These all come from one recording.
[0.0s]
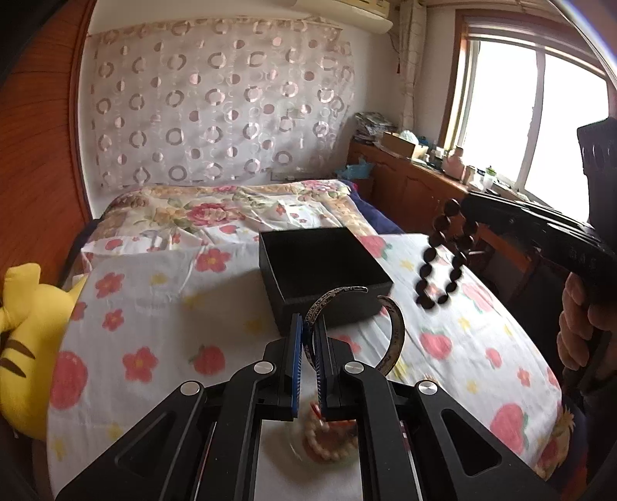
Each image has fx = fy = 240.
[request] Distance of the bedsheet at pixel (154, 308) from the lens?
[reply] approximately 9.6 in
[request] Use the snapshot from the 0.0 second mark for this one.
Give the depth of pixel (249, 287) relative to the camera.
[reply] approximately 11.8 in
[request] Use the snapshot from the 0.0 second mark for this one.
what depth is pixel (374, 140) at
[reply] approximately 73.2 in
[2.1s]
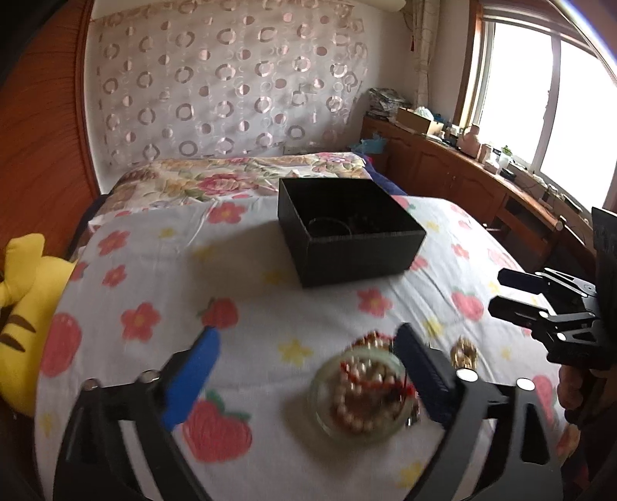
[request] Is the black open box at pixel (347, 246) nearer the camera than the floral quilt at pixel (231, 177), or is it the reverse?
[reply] the black open box
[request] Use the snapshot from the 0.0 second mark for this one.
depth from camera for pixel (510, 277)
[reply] approximately 45.3 in
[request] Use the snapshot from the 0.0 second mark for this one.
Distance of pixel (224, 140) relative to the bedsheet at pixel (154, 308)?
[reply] approximately 72.5 in
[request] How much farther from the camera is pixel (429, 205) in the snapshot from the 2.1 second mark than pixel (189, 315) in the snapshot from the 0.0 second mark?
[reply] 6.3 in
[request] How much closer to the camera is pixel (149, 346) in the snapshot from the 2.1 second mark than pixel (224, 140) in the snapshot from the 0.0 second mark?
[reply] 59.7 in
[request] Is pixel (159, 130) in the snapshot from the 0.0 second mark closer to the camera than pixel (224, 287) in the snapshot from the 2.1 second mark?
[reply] nope
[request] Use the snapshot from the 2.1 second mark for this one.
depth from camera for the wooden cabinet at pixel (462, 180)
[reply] approximately 46.3 in
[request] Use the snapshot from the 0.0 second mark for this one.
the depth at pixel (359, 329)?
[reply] approximately 10.5 in
